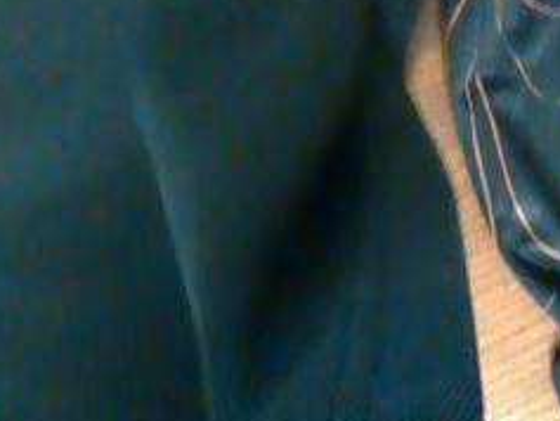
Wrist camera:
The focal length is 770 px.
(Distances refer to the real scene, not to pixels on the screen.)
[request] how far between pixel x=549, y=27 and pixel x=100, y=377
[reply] 204 millimetres.
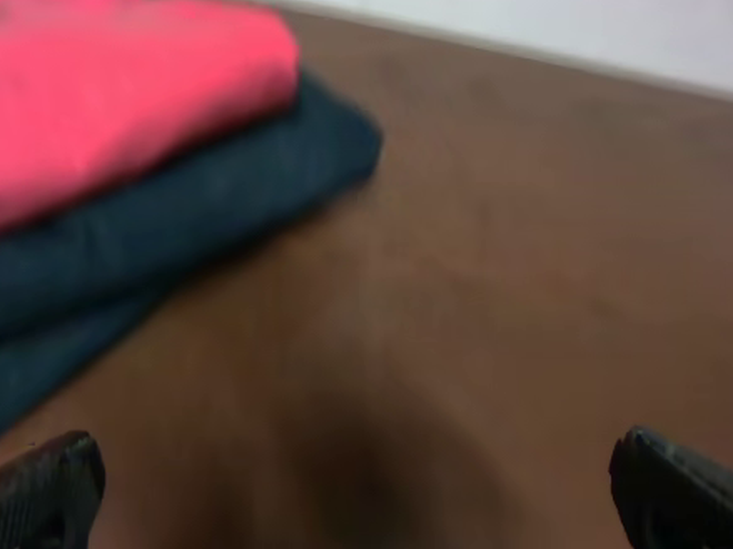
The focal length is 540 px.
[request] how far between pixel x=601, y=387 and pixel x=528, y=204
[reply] 147 millimetres.
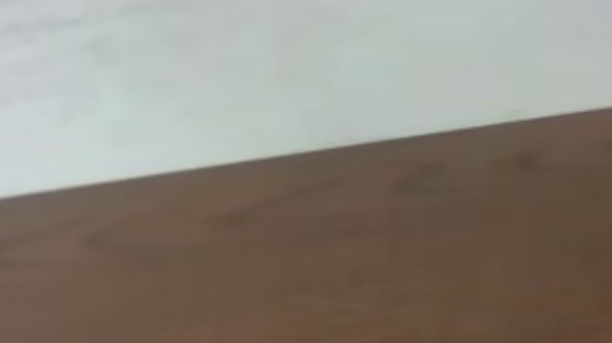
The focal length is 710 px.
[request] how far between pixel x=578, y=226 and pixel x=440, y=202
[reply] 102 millimetres.
